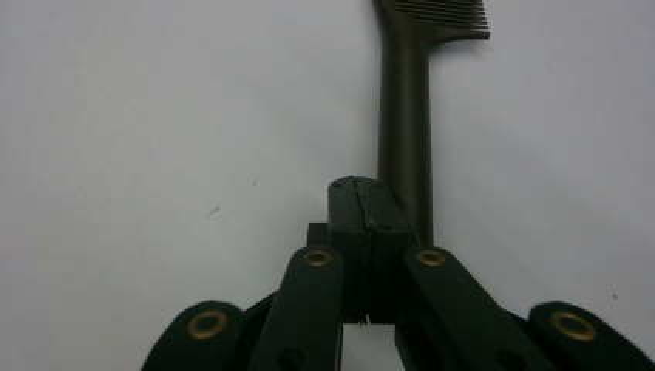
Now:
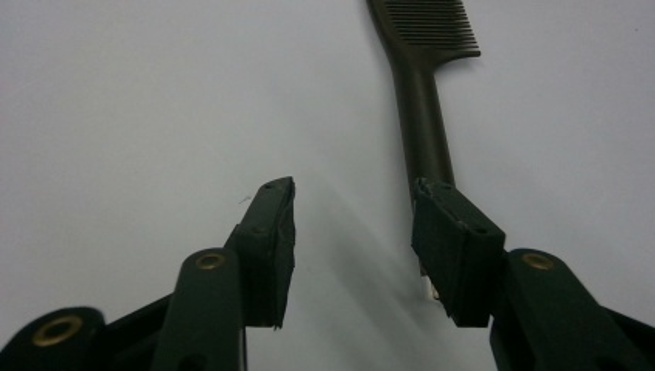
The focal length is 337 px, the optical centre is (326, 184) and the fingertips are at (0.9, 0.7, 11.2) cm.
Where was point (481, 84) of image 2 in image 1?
[488, 68]
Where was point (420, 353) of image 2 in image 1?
out of view
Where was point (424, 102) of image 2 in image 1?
[408, 82]
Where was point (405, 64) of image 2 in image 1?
[395, 37]
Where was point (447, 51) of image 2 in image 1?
[450, 29]
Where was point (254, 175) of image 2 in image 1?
[220, 183]
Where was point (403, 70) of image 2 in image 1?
[392, 44]
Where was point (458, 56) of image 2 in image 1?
[462, 36]
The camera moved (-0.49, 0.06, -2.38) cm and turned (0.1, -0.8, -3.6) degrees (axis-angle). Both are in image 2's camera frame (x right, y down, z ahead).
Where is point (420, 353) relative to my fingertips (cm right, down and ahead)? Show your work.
In image 1: out of view, so can't triangulate
Estimated depth: about 13.3 cm
Right of the camera = (x - centre x) * depth / focal length = (420 - 326) * 13.3 / 337 = 3.7 cm
Down from the camera = (y - centre y) * depth / focal length = (353 - 184) * 13.3 / 337 = 6.7 cm
From the fingertips = (right, down, depth) - fingertips = (3.7, 6.7, 13.3) - (0.9, 0.7, 11.2) = (2.8, 6.0, 2.1) cm
If I closed now, would that point be between the fingertips? no
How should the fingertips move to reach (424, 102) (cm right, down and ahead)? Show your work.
In image 1: (408, 82)
Lens distortion: small
Without the rotation = (408, 82) rotated by (-0.1, 0.8, 3.6) degrees = (419, 88)
Parallax in y = 88 - 102 = -14 px
Pixels from centre = 88 - 184 = -96 px
Depth = (focal length * move down - pixels from centre * move ahead) / parallax = (337 * 0.06 - (-96) * (-2.38)) / (-14) = (20.22 - 228.48) / (-14) = -208.26 / (-14) = 14.9 cm
Right of the camera = (x - centre x) * depth / focal length = (424 - 326) * 14.9 / 337 = 4.3 cm
Down from the camera = (y - centre y) * depth / focal length = (102 - 184) * 14.9 / 337 = -3.6 cm
From the fingertips = (right, down, depth) - fingertips = (4.3, -3.6, 14.9) - (0.9, 0.7, 11.2) = (3.4, -4.3, 3.7) cm
If I closed now, would that point be between the fingertips? no
